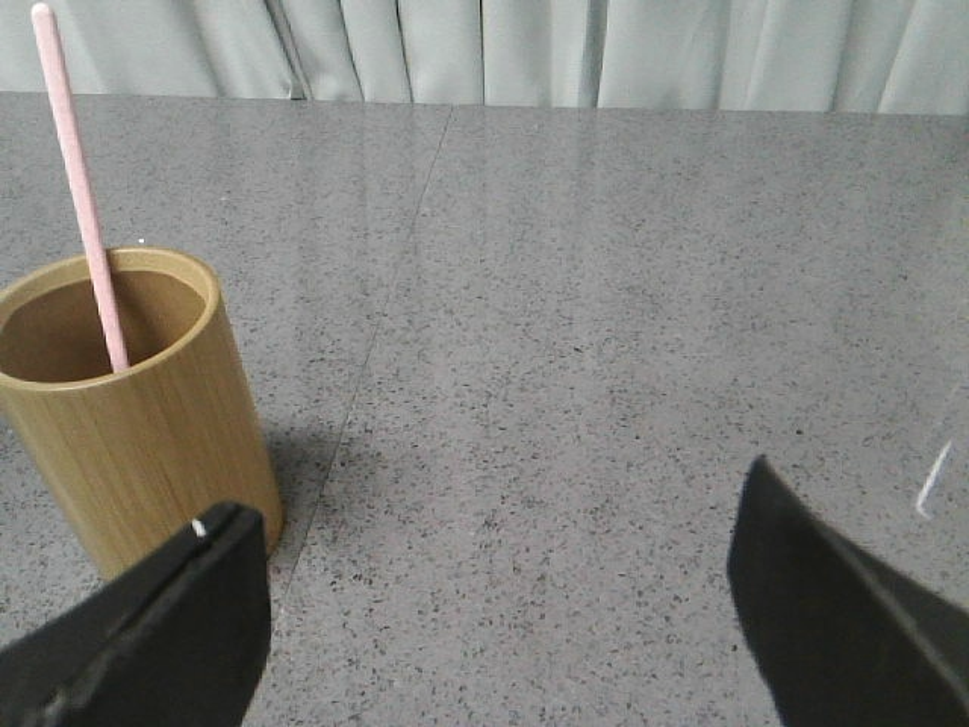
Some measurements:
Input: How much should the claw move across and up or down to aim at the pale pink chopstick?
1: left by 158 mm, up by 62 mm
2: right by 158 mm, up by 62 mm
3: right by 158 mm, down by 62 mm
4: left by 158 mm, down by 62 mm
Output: 1
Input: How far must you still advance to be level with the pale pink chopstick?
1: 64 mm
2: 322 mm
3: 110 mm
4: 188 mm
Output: 4
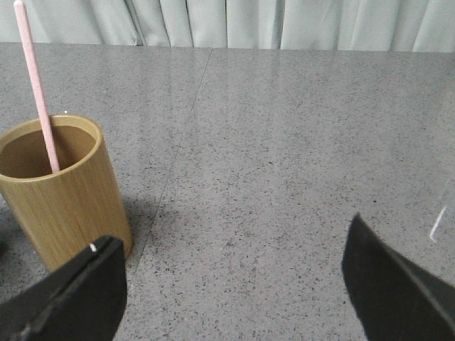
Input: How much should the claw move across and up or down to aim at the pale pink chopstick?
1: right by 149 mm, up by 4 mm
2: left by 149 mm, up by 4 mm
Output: 2
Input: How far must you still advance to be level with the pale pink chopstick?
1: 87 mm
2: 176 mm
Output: 2
